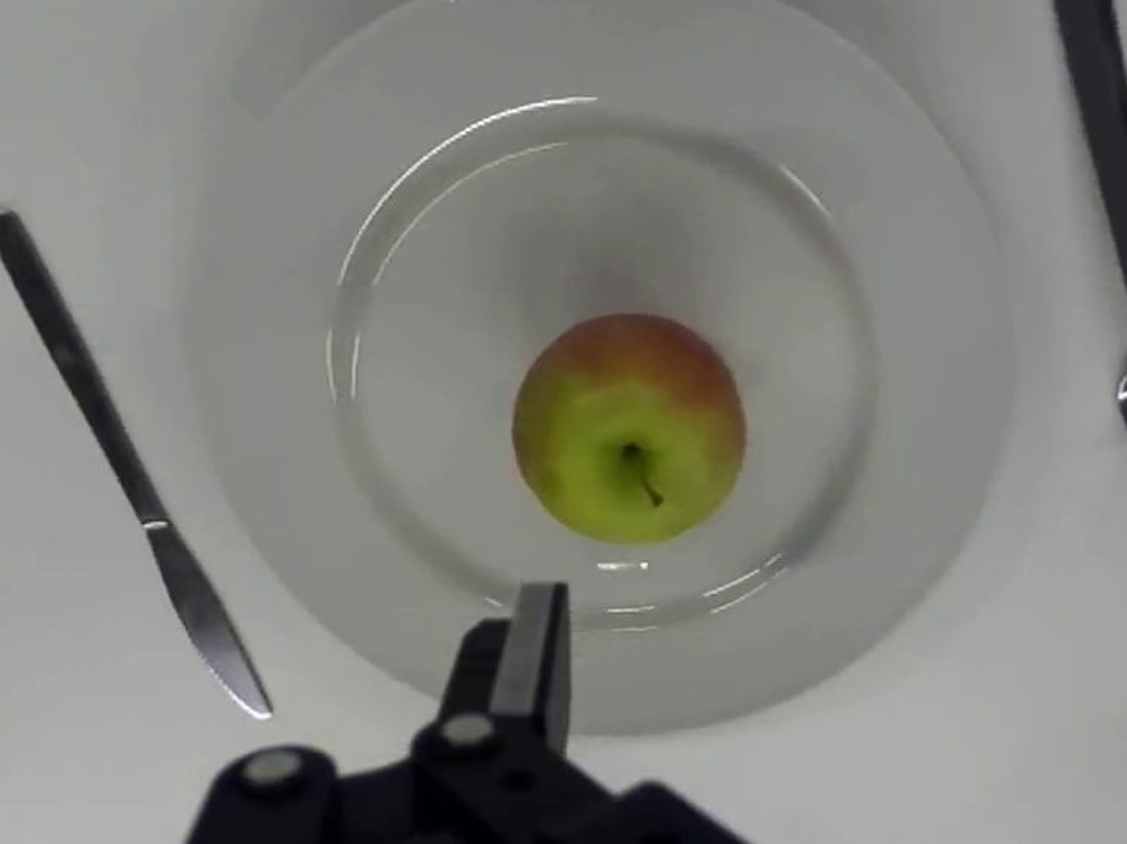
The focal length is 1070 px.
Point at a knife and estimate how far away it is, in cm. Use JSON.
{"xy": [116, 451], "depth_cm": 37.3}
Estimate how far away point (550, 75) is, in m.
0.305
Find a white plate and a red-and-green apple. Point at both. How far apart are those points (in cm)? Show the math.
White plate: at (927, 267), depth ≈ 32.0 cm
Red-and-green apple: at (631, 428), depth ≈ 28.6 cm
Offset in the image plane ≈ 10.2 cm
Depth offset = 32.0 - 28.6 = 3.4 cm
Total distance = sqrt(offset in the image plane^2 + depth offset^2) = sqrt(10.2^2 + 3.4^2) = 10.8 cm
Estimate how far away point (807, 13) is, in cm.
30.8
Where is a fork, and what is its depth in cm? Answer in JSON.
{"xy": [1119, 195], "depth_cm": 32.2}
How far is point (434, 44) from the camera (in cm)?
29.7
